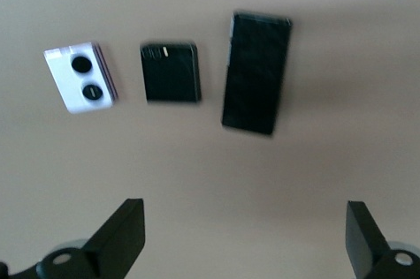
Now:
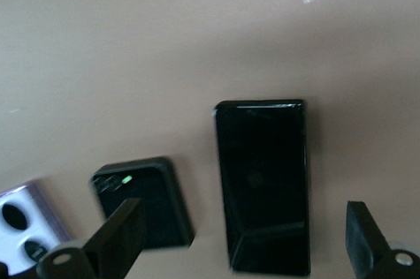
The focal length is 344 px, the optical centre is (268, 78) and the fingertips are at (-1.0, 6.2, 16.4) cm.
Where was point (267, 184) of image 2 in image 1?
[257, 71]
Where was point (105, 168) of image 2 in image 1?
[151, 42]
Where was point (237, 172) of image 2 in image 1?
[240, 59]
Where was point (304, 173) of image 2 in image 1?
[283, 67]
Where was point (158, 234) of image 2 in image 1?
[180, 92]
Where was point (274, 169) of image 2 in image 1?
[264, 61]
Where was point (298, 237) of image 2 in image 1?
[270, 108]
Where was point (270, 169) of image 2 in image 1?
[261, 60]
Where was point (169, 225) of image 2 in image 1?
[189, 88]
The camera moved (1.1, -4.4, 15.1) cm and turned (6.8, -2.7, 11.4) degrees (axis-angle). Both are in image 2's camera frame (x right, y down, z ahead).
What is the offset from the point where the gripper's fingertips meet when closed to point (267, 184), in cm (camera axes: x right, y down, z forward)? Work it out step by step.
Match in image 1: (257, 71)
Lens distortion: small
Without the rotation = (257, 71) rotated by (-6.8, 2.7, -11.4) degrees = (276, 112)
Disparity in y = 112 − 184 = -72 px
Pixels from centre = 112 − 78 = 34 px
Depth = (focal length × move down − pixels from centre × move ahead) / disparity = (344 × (-4.4) − 34 × 15.1) / (-72) = (-1513.6 − 513.4) / (-72) = -2027 / (-72) = 28.2 cm
Right of the camera = (x − centre x) × depth / focal length = (267 − 268) × 28.2 / 344 = -0.1 cm
Down from the camera = (y − centre y) × depth / focal length = (184 − 78) × 28.2 / 344 = 8.7 cm
From the fingertips = (right, down, depth) − fingertips = (-0.1, 8.7, 28.2) − (-1.0, 6.2, 16.4) = (0.9, 2.5, 11.8) cm
Between the fingers? no
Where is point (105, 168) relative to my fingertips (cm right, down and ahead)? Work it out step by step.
Match in image 1: (151, 42)
Lens distortion: small
Without the rotation = (151, 42) rotated by (-6.8, 2.7, -11.4) degrees = (168, 105)
Disparity in x = 168 − 105 = 63 px
Pixels from centre = 168 − 268 = -100 px
Depth = (focal length × move right − pixels from centre × move ahead) / disparity = (344 × 1.1 − (-100) × 15.1) / 63 = (378.4 − (-1510)) / 63 = 1888.4 / 63 = 30.0 cm
Right of the camera = (x − centre x) × depth / focal length = (105 − 268) × 30.0 / 344 = -14.2 cm
Down from the camera = (y − centre y) × depth / focal length = (168 − 78) × 30.0 / 344 = 7.8 cm
From the fingertips = (right, down, depth) − fingertips = (-14.2, 7.8, 30.0) − (-1.0, 6.2, 16.4) = (-13.2, 1.6, 13.6) cm
Between the fingers? no
